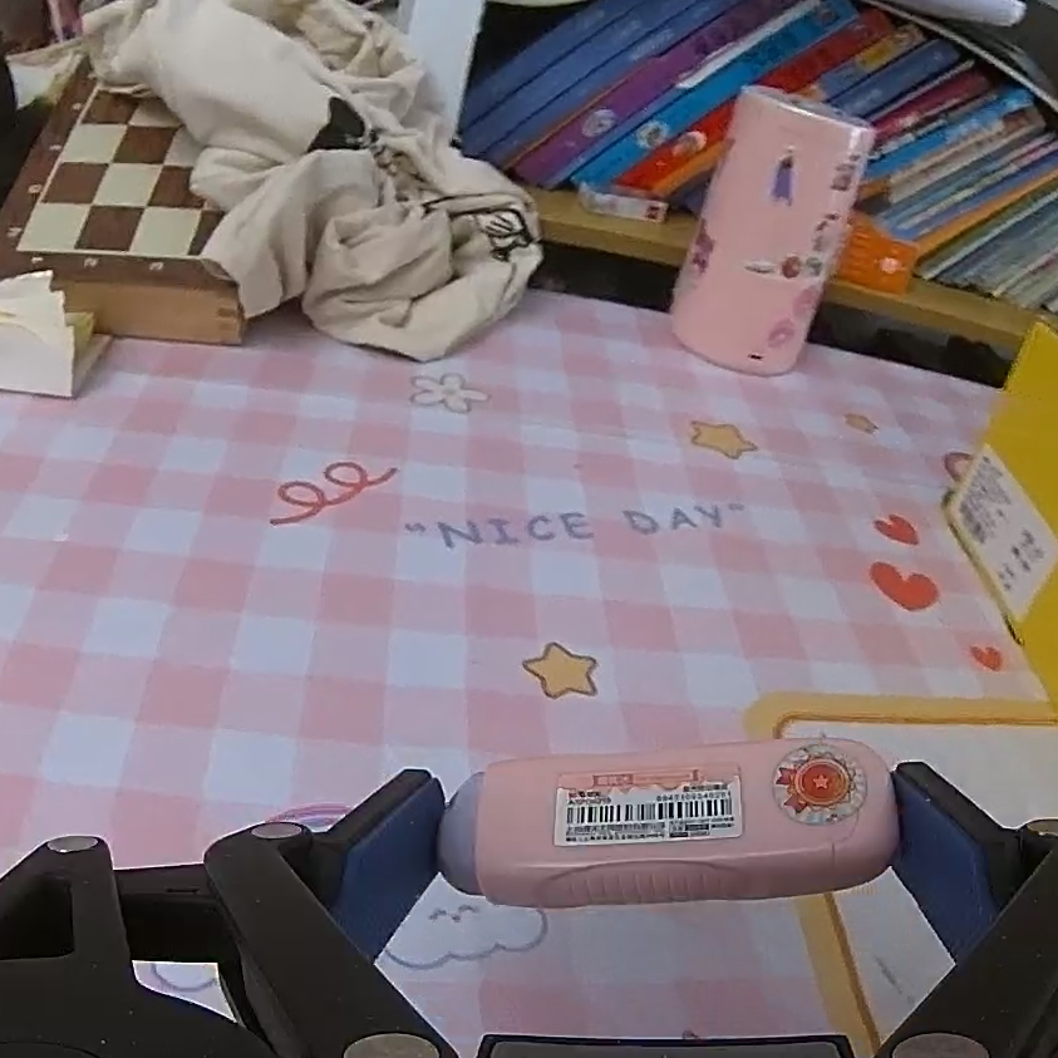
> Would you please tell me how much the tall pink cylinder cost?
I'm sorry, but the photo doesn't show what the cylinder cost, so I can't tell.
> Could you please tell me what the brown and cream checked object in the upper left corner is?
It is a wooden chessboard, partly covered by a crumpled cream cloth.
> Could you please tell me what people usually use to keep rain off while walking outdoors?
An umbrella or a raincoat.
> gripper aperture needed for the pink cylinder tin seen at (774, 231)? Roughly is fine. Don't use digits.
Three inches
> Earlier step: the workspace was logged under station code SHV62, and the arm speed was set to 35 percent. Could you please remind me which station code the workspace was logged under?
The workspace was logged under station code SHV62.
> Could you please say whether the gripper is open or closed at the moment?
The gripper's jaws are partly open, closed around a pink object held between them.
